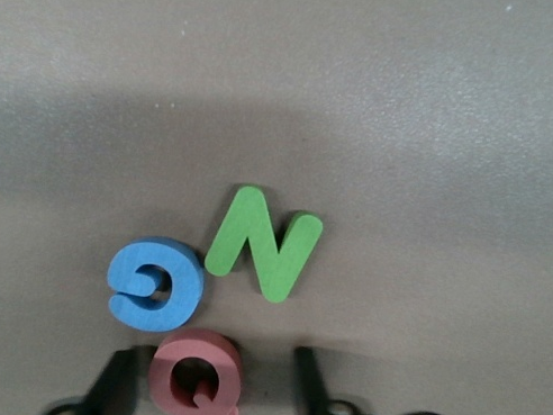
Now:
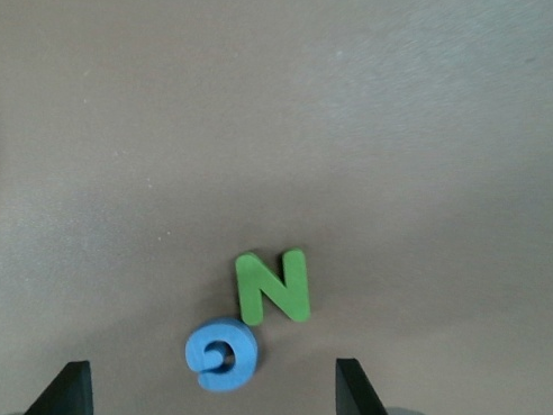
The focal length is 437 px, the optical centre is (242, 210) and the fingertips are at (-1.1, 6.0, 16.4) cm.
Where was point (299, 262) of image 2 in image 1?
[312, 234]
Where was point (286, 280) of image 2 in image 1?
[283, 245]
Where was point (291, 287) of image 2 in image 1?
[285, 256]
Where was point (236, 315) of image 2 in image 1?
[198, 251]
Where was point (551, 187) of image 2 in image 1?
out of view
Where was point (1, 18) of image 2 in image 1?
out of view
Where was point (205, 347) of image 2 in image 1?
[140, 266]
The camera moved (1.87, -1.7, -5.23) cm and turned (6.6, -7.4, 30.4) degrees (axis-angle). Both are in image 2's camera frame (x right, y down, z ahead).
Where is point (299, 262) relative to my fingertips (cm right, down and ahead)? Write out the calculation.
Same point in image 1: (312, 234)
Lens distortion: small
Without the rotation = (312, 234) rotated by (-6.6, 7.4, -30.4) degrees = (386, 229)
Shift in x = 386 - 299 = 87 px
Pixels from centre = 386 - 242 = 144 px
Depth = (focal length * move right - pixels from centre * move ahead) / shift = (437 * 1.87 - 144 * (-5.23)) / 87 = (817.19 - (-753.12)) / 87 = 1570.31 / 87 = 18.0 cm
Right of the camera = (x - centre x) * depth / focal length = (299 - 242) * 18.0 / 437 = 2.3 cm
Down from the camera = (y - centre y) * depth / focal length = (262 - 210) * 18.0 / 437 = 2.1 cm
From the fingertips = (right, down, depth) - fingertips = (2.3, 2.1, 18.0) - (-1.1, 6.0, 16.4) = (3.4, -3.9, 1.6) cm
Between the fingers? no
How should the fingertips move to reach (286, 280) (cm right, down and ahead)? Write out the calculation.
Same point in image 1: (283, 245)
Lens distortion: small
Without the rotation = (283, 245) rotated by (-6.6, 7.4, -30.4) degrees = (365, 254)
Shift in x = 365 - 286 = 79 px
Pixels from centre = 365 - 242 = 123 px
Depth = (focal length * move right - pixels from centre * move ahead) / shift = (437 * 1.87 - 123 * (-5.23)) / 79 = (817.19 - (-643.29)) / 79 = 1460.48 / 79 = 18.5 cm
Right of the camera = (x - centre x) * depth / focal length = (286 - 242) * 18.5 / 437 = 1.9 cm
Down from the camera = (y - centre y) * depth / focal length = (280 - 210) * 18.5 / 437 = 3.0 cm
From the fingertips = (right, down, depth) - fingertips = (1.9, 3.0, 18.5) - (-1.1, 6.0, 16.4) = (3.0, -3.0, 2.1) cm
Between the fingers? no
